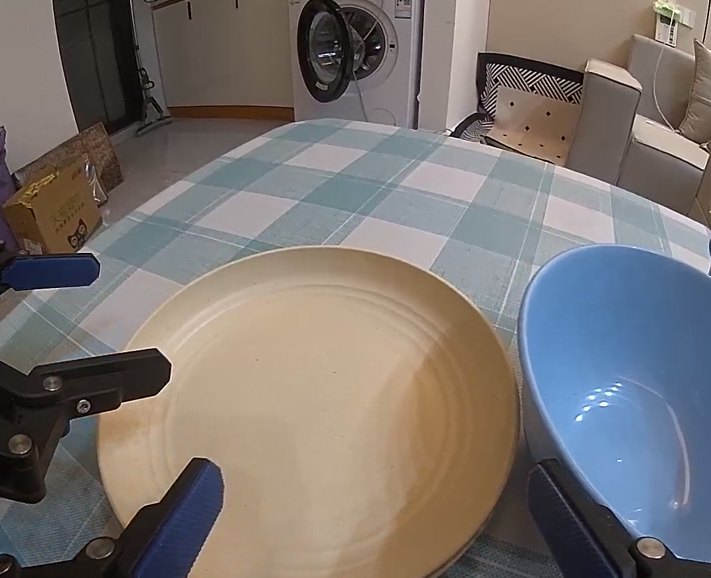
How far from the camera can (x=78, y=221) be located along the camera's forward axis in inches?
47.14

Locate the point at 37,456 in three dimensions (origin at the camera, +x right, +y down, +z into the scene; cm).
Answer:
(-8.5, 3.9, 7.5)

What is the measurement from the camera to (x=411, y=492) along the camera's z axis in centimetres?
15.2

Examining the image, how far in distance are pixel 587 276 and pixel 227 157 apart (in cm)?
46.1

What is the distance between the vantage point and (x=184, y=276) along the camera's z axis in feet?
1.001

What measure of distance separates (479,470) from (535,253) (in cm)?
22.4

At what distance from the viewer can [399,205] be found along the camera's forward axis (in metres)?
0.375

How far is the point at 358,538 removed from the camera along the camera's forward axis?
0.137 meters

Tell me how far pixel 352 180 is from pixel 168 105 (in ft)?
8.581

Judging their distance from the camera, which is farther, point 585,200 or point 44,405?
point 585,200

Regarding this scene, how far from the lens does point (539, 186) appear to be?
42.0cm

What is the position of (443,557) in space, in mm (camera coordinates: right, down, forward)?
(29, 89, 112)

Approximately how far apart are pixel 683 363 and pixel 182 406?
274mm

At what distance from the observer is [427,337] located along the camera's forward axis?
0.212 m

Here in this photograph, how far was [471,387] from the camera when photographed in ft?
0.593

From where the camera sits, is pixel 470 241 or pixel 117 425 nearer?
pixel 117 425

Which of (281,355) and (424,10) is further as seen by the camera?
(424,10)
